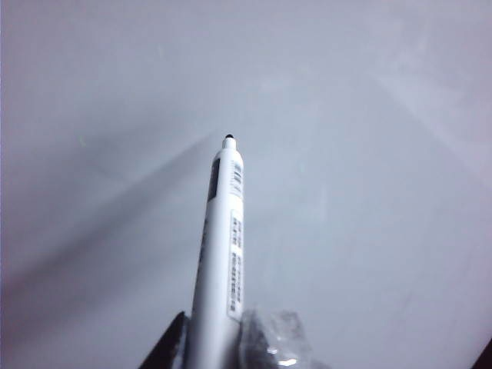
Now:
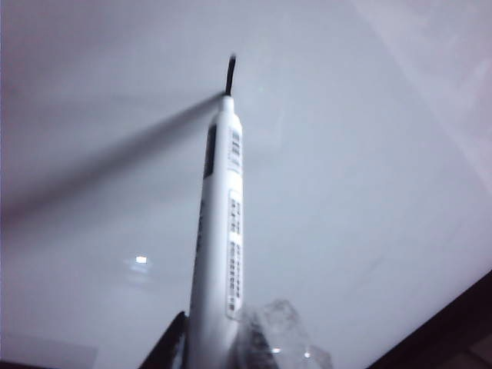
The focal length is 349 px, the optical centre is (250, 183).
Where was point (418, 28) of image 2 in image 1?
[383, 113]
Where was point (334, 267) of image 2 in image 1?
[369, 304]
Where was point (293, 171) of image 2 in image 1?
[319, 219]
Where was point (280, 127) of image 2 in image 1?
[304, 187]
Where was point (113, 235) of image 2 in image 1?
[188, 286]
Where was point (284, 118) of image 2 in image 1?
[306, 180]
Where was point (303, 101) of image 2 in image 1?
[317, 167]
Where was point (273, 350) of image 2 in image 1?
moved
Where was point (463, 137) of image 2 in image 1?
[440, 181]
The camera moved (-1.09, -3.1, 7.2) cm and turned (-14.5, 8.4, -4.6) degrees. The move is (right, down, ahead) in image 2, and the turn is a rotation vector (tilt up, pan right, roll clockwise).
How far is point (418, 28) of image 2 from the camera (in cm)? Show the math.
Match in image 1: (383, 113)
Lens distortion: small
Without the rotation = (383, 113) rotated by (14.5, -8.4, 4.6) degrees = (344, 30)
Parallax in x = 344 - 418 = -74 px
Pixels from centre = 344 - 250 = 94 px
Depth = (focal length × move right - pixels from centre × move ahead) / parallax = (349 × (-1.09) - 94 × 7.2) / (-74) = (-380.41 - 676.8) / (-74) = -1057.21 / (-74) = 14.3 cm
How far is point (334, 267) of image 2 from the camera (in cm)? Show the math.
Match in image 1: (369, 304)
Lens distortion: small
Without the rotation = (369, 304) rotated by (14.5, -8.4, 4.6) degrees = (304, 215)
Parallax in y = 215 - 267 = -52 px
Pixels from centre = 215 - 183 = 32 px
Depth = (focal length × move down - pixels from centre × move ahead) / parallax = (349 × (-3.1) - 32 × 7.2) / (-52) = (-1081.9 - 230.4) / (-52) = -1312.3 / (-52) = 25.2 cm
